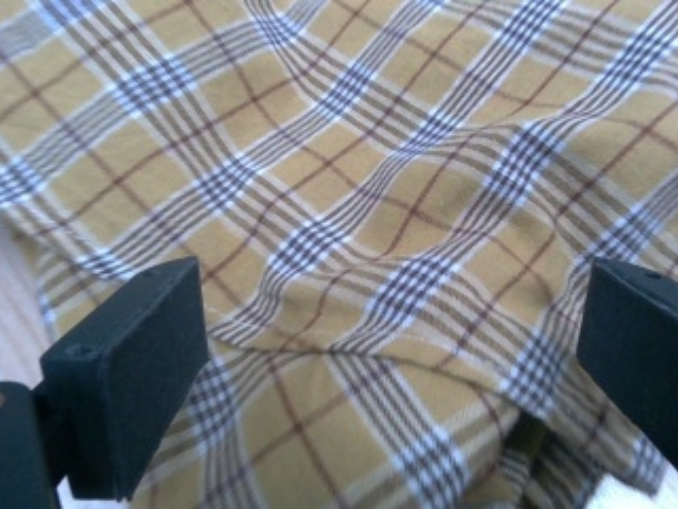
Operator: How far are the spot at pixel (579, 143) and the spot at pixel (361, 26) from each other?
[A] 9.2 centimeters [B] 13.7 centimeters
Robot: A
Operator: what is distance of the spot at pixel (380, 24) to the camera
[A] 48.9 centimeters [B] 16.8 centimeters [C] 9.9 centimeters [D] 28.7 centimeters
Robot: B
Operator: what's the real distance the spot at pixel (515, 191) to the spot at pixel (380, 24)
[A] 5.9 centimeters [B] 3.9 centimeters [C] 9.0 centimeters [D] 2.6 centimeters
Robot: C
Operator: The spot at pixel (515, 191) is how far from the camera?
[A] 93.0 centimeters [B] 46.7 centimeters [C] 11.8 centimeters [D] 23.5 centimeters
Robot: C
